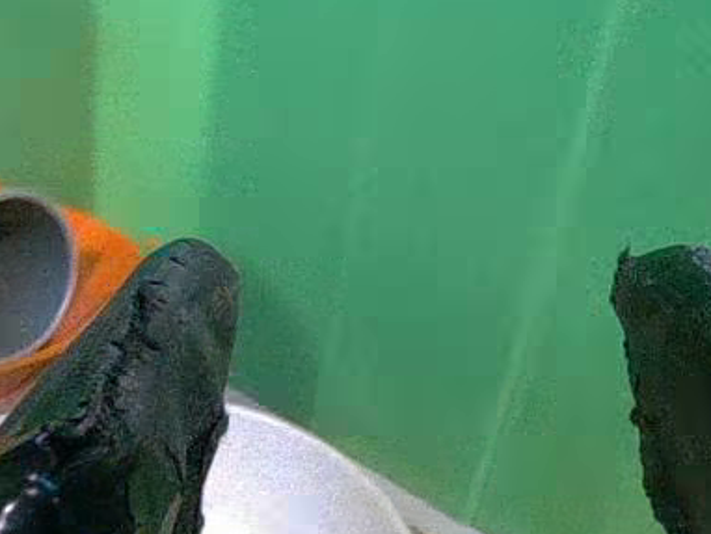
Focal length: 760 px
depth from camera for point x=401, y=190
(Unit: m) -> about 0.285 m
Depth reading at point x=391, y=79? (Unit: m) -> about 0.277 m
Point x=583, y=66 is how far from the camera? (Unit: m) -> about 0.235 m
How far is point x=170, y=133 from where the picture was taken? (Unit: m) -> about 0.352 m
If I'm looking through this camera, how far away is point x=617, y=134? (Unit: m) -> about 0.234 m
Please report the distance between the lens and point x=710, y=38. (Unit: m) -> about 0.212 m
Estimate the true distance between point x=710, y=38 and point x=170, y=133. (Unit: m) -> about 0.238 m
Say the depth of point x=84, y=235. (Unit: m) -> about 0.389 m
